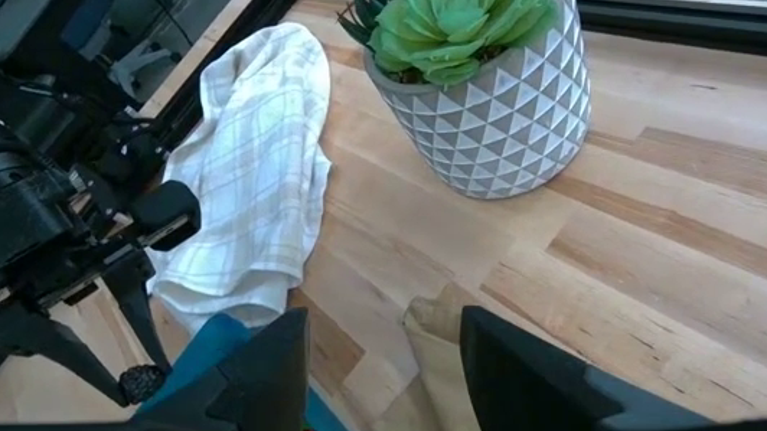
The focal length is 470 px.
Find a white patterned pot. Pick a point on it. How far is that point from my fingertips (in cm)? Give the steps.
Where the fingertips would meet: at (391, 325), depth ≈ 10.9 cm
White patterned pot: at (496, 129), depth ≈ 28.6 cm
Forward = object depth − fingertip depth = 28.6 − 10.9 = 17.7 cm
Right of the fingertips ≈ 8.1 cm
Down from the fingertips ≈ -9.0 cm
Distance = √(forward² + right² + down²) = √(17.7² + 8.1² + (-9.0)²) = 21.4 cm
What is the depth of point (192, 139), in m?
0.61
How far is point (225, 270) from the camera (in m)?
0.44
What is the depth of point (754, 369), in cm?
23.8
